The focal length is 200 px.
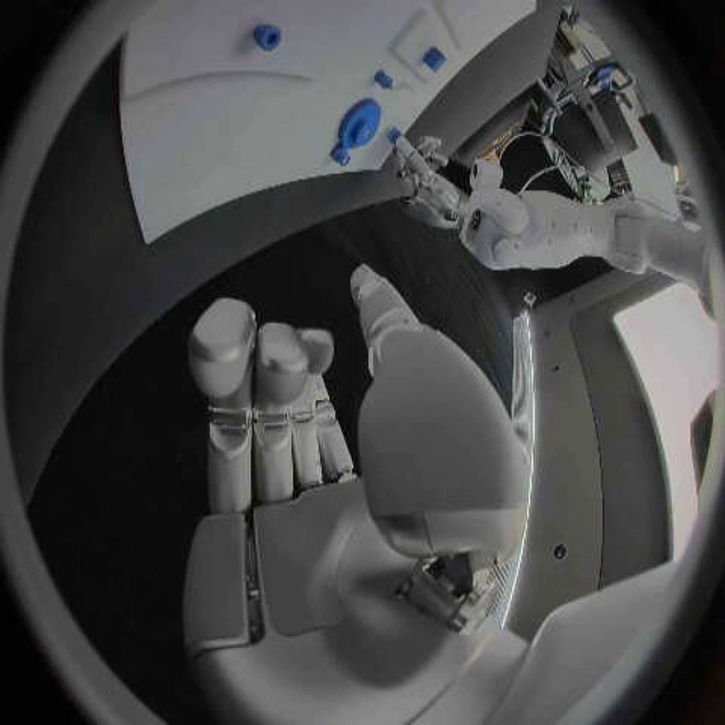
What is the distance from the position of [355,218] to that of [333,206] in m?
0.67

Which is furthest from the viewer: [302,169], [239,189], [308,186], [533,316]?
[533,316]

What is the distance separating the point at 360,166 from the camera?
28.8 cm

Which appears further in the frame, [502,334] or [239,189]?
[502,334]

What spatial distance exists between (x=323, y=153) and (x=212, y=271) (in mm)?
194

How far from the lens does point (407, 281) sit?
1095mm

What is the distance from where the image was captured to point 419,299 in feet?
3.72

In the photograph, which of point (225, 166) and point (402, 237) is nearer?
point (225, 166)

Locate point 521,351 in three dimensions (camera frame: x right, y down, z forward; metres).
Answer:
(2.000, -0.098, 2.000)

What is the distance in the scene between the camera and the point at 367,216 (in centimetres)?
98.8

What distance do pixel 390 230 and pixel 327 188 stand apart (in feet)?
2.98

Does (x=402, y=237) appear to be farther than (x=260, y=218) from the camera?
Yes

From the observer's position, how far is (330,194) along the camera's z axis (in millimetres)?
309

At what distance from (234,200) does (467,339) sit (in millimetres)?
1593

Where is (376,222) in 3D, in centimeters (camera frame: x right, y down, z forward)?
(10.7, -61.0, 102.0)

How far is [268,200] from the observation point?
212 mm

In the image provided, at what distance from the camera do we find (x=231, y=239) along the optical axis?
0.21 meters

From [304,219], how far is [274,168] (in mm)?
153

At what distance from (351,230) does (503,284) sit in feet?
8.10

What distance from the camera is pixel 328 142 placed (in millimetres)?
190

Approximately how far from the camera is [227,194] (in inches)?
5.86

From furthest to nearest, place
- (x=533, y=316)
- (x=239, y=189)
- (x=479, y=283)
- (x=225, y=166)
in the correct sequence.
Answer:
(x=533, y=316), (x=479, y=283), (x=239, y=189), (x=225, y=166)

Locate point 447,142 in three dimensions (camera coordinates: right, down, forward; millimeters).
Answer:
(255, -494, 415)
